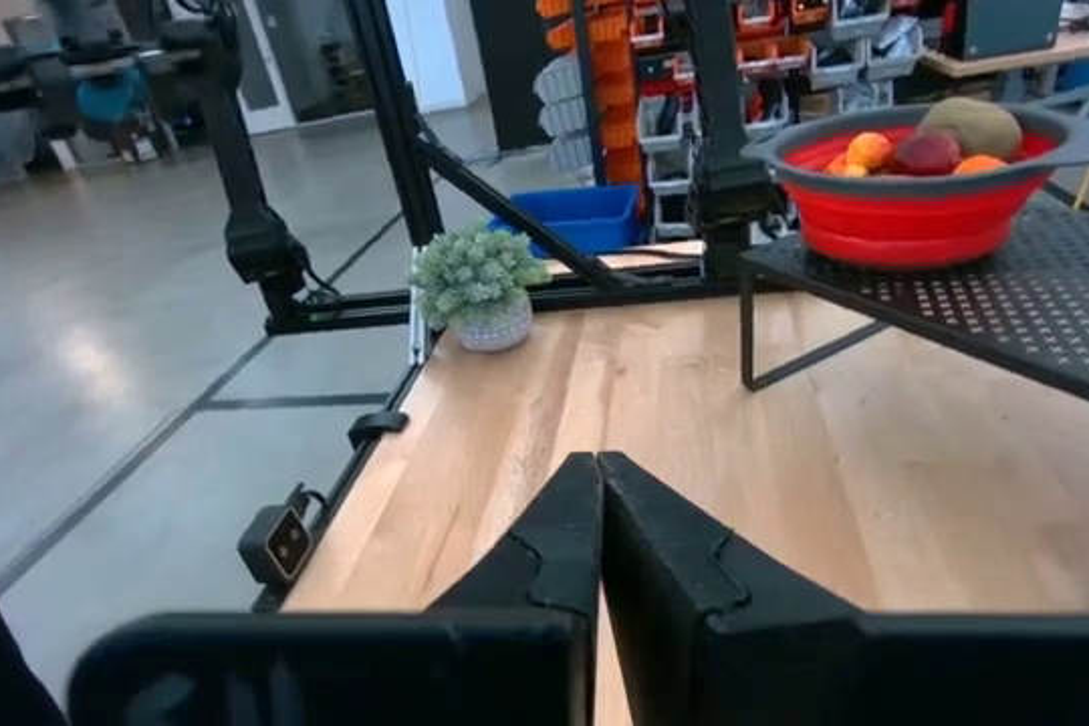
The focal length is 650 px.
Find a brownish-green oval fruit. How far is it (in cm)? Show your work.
Pixel: (985, 130)
Opposite edges: (935, 107), (1016, 148)
Size in pixels = √((1016 - 935)² + (148 - 107)²) = 91 px
True size ≈ 6.3 cm
Depth = focal length × true size / size in pixels = 650 × 6.3 / 91 = 45.0 cm
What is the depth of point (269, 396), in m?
2.551
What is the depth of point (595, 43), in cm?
260.7
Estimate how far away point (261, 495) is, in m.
2.008
